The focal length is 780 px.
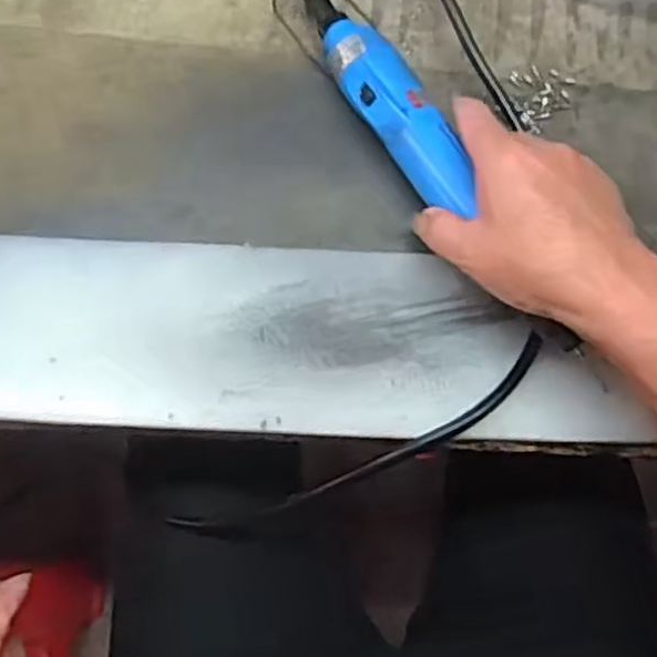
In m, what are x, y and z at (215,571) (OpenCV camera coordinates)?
(-0.063, 0.132, 0.435)

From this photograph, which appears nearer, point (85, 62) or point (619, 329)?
point (619, 329)

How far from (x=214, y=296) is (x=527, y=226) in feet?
0.515

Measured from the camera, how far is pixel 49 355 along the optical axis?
372 millimetres

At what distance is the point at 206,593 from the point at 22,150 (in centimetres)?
26.0

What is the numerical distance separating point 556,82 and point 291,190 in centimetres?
16.8

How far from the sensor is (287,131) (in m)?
0.419

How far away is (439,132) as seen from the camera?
387 millimetres

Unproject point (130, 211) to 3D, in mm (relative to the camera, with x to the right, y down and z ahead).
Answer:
(-105, -63, 405)

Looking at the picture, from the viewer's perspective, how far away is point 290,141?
16.41 inches

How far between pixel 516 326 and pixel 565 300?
0.207 feet

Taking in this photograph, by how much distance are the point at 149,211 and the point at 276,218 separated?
6.7 centimetres

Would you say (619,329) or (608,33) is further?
(608,33)

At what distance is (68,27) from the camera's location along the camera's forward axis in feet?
1.445

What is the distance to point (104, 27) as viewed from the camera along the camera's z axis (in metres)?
0.442

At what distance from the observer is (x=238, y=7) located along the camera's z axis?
450 mm

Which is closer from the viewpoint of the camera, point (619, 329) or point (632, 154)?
point (619, 329)

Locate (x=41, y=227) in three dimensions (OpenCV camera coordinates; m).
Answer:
(-0.147, -0.053, 0.394)

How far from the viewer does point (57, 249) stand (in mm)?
391

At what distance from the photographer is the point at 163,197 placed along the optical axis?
40.8cm

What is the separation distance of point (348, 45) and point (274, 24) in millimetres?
63
